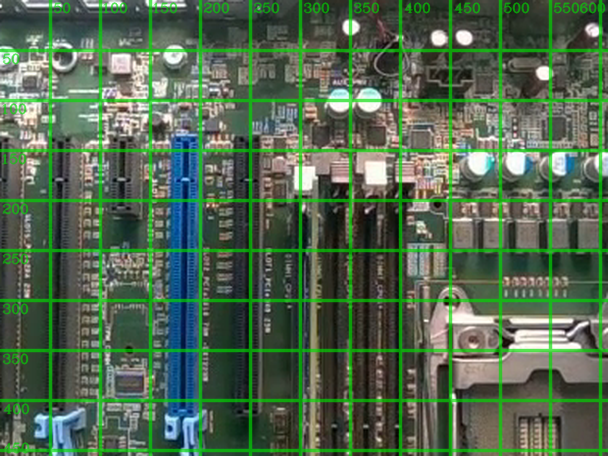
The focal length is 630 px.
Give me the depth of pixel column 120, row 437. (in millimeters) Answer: Estimated at 203 mm.
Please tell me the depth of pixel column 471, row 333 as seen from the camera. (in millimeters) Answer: Pixel column 471, row 333 sits about 205 mm away.
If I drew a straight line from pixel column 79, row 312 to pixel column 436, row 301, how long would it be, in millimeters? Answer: Roughly 119 mm.
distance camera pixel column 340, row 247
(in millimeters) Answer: Around 210 mm.
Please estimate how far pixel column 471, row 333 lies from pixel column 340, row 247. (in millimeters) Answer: Looks like 51 mm.
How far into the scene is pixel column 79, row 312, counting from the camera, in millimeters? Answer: Roughly 207 mm.
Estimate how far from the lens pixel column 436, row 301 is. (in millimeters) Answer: It's 210 mm away.
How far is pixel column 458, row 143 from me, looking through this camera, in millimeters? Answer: Depth: 217 mm.
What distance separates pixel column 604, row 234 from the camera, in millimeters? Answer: Close to 211 mm.
